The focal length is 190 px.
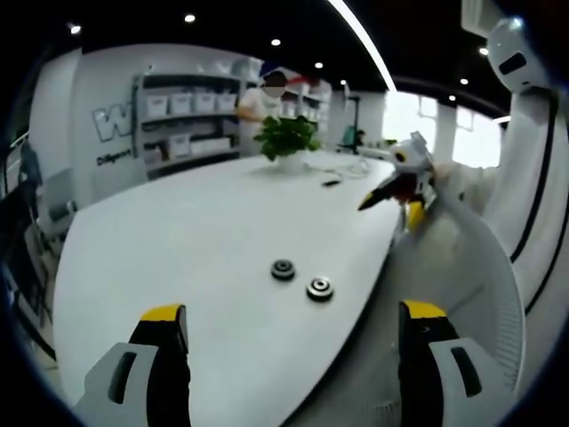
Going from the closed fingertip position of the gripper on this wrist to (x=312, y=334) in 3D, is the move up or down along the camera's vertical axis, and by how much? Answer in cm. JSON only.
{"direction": "down", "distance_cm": 10.1}

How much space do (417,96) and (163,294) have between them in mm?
5989

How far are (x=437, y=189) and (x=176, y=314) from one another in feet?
1.49

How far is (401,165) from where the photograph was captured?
1.066 feet

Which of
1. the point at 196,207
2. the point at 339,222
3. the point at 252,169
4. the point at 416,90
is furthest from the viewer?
the point at 416,90

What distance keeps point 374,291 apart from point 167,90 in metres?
3.02

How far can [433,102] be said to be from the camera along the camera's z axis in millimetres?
3269

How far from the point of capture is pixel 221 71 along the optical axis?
1.85 m

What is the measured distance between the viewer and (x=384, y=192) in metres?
0.37

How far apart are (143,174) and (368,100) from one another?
5.61m

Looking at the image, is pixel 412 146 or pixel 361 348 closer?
pixel 361 348

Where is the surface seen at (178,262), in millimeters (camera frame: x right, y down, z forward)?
(-230, 92, 335)

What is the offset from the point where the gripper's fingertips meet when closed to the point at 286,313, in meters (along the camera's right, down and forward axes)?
(-0.008, 0.082, 0.140)

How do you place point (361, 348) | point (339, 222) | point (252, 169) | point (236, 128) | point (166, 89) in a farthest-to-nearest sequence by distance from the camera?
point (236, 128)
point (166, 89)
point (252, 169)
point (339, 222)
point (361, 348)

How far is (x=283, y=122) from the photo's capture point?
90.8cm

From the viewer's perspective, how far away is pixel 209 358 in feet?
0.58

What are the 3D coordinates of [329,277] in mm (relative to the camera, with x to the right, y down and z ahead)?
(71, 108, 326)

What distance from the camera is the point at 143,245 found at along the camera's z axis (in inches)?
14.67

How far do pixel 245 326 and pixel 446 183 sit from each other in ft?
1.48

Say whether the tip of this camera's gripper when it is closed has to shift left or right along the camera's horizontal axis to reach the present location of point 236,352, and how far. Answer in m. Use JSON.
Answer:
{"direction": "left", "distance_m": 0.072}

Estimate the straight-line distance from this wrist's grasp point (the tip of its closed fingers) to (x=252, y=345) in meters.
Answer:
0.15

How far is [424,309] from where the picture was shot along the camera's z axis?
7.9cm

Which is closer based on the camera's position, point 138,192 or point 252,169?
point 138,192

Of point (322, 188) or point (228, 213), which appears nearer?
point (228, 213)

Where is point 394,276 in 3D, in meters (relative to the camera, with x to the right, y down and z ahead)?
(0.200, 0.111, 0.313)

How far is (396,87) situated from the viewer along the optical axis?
146.53 inches

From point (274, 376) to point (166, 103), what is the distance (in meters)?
2.44
